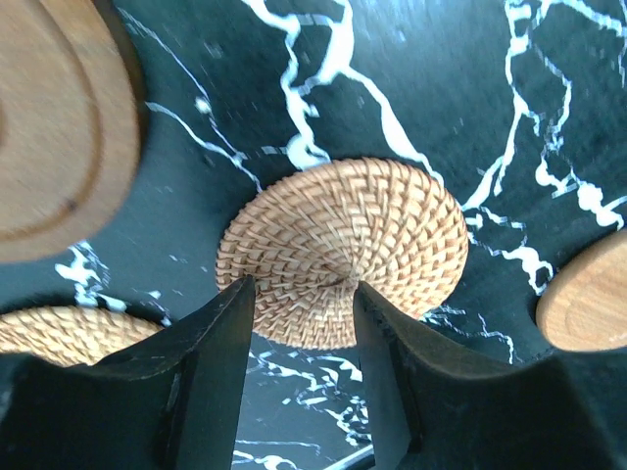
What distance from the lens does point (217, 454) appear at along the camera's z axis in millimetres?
92

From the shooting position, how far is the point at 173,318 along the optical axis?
6.58 inches

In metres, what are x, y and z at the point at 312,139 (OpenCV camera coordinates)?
(0.002, -0.031, 0.121)

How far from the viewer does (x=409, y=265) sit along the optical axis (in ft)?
0.491

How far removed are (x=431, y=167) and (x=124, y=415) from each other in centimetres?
11.5

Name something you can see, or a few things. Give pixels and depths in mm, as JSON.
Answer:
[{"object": "woven coaster", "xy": [343, 245], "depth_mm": 141}]

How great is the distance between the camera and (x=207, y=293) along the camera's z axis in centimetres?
15.9

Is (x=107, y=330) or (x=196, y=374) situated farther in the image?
(x=107, y=330)

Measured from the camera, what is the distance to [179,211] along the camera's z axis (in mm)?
132

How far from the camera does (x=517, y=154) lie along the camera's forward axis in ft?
0.433

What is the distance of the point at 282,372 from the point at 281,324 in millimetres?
50

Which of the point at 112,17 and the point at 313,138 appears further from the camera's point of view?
the point at 313,138

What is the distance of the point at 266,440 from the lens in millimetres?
252

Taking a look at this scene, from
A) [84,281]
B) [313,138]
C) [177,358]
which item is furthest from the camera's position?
[84,281]

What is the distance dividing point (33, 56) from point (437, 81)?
0.346 feet

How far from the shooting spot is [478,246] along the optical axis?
6.23 inches

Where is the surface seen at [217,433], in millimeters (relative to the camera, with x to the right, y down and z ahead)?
(-21, 48, 93)
